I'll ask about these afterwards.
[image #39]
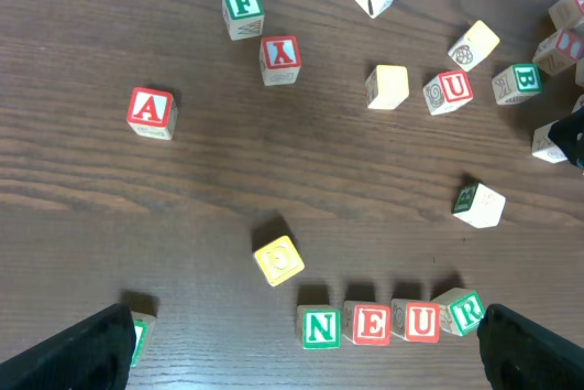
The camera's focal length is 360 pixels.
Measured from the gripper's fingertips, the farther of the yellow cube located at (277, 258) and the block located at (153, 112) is the block.
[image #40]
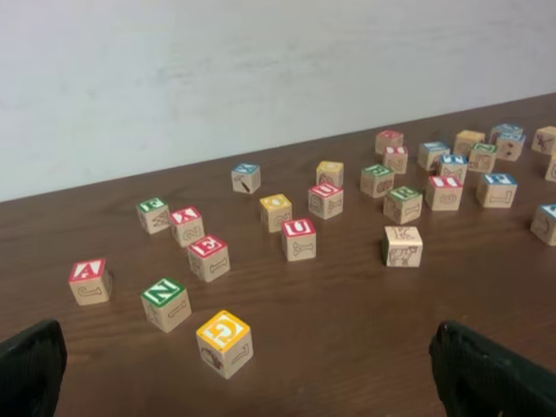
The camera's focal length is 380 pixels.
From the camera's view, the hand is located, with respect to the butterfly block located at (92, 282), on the right.
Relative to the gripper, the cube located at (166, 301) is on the left.
